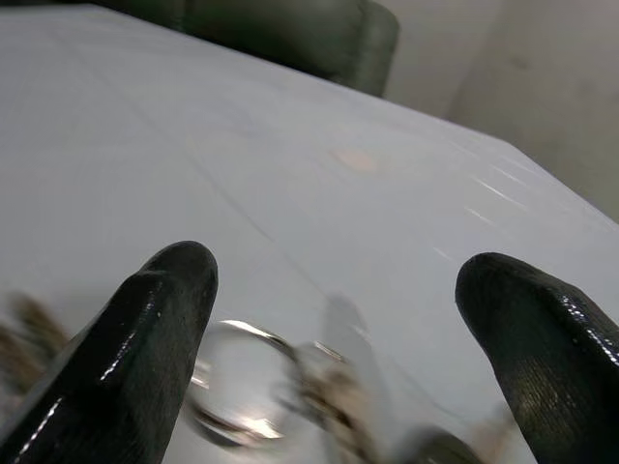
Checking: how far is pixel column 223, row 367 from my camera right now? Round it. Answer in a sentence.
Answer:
Pixel column 223, row 367 has a depth from the camera of 13 centimetres.
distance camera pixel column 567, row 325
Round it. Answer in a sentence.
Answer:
Looking through the camera, pixel column 567, row 325 is about 7 centimetres away.
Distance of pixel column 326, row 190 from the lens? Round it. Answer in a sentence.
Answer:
The camera sees pixel column 326, row 190 at a depth of 29 centimetres.
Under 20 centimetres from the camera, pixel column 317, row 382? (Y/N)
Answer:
Y
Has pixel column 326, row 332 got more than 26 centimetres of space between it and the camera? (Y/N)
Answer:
N
